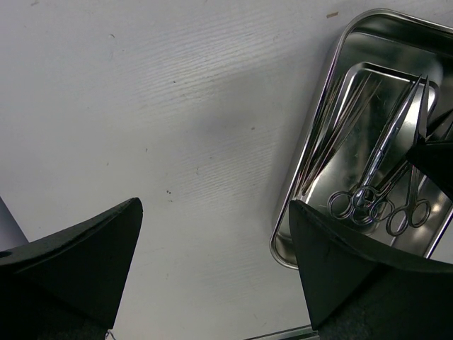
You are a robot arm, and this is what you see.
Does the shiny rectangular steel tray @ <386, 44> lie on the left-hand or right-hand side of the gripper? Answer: With respect to the fingers, the shiny rectangular steel tray @ <386, 44> is located on the right.
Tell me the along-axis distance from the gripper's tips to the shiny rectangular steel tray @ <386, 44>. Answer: Depth-wise, along the approach, the shiny rectangular steel tray @ <386, 44> lies in front of the fingers by 17.3 cm.
